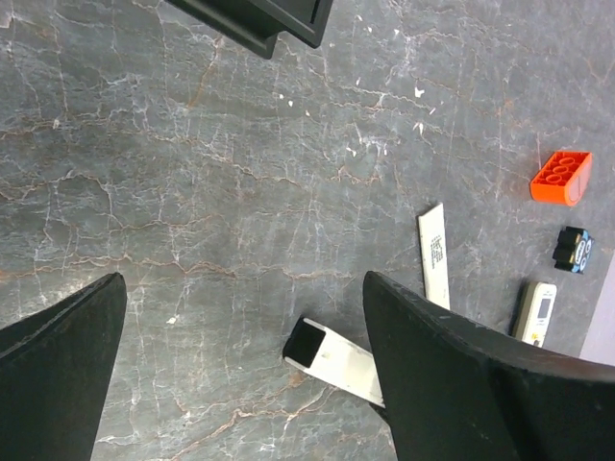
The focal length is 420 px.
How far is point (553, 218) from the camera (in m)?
0.478
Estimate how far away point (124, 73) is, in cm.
17.6
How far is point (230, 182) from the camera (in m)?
0.216
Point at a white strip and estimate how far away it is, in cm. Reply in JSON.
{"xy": [342, 367], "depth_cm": 26.2}
